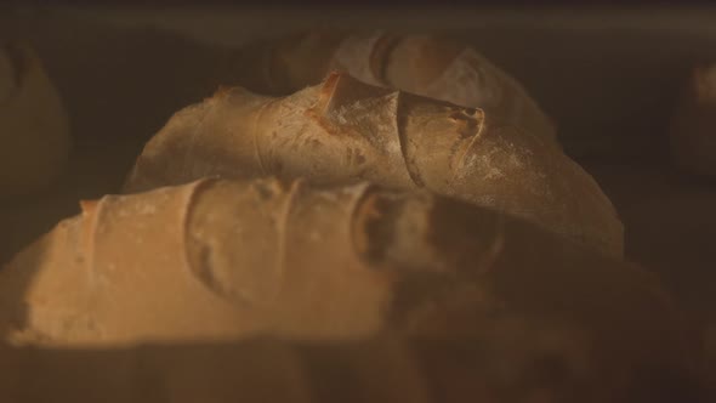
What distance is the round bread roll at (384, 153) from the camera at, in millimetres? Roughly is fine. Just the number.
458
